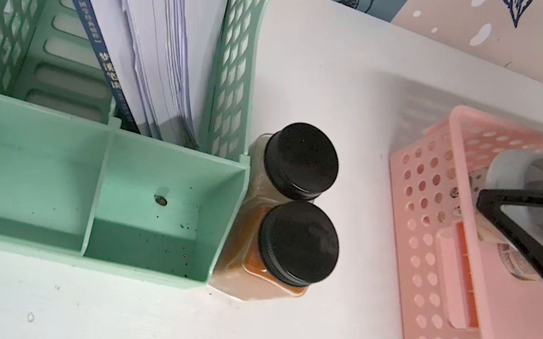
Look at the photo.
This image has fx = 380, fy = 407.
Looking through the camera, the spot at pixel x=203, y=283 is about 242 mm away.
The actual distance between the mint-green lattice rack at x=26, y=182 and the spot at pixel x=87, y=150 is close to 50 mm.
The distance between the lens and the mint-green lattice rack at x=26, y=182 is 218 mm.
The direct distance between the spot at pixel x=515, y=14 and the spot at pixel x=203, y=283 works out to 479 mm.
In the real scene, the spot at pixel x=427, y=48 and the spot at pixel x=383, y=306 are separated by 299 mm, point to point.
The estimated depth of the spot at pixel x=427, y=48 from the camera is 503 mm.
